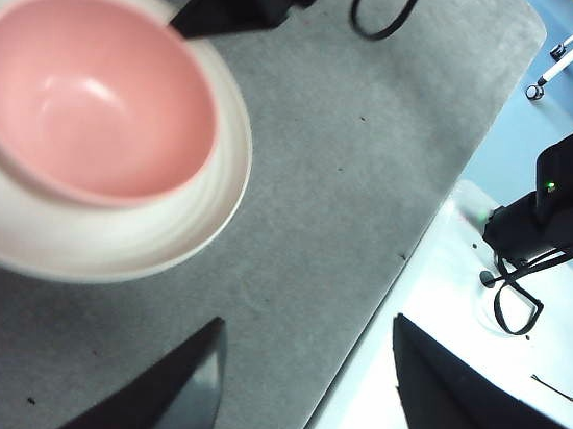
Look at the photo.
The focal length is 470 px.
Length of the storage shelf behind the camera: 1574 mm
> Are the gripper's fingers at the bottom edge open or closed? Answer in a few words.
Open, with a gap between them.
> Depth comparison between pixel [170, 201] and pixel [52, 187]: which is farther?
Pixel [170, 201].
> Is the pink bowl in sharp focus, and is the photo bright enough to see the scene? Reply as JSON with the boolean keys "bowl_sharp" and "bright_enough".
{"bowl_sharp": false, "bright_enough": true}
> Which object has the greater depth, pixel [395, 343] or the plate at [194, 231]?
The plate at [194, 231].
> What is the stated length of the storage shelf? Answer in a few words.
1574 mm
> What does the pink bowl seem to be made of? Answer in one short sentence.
It seems to be made of smooth plastic or glazed ceramic.
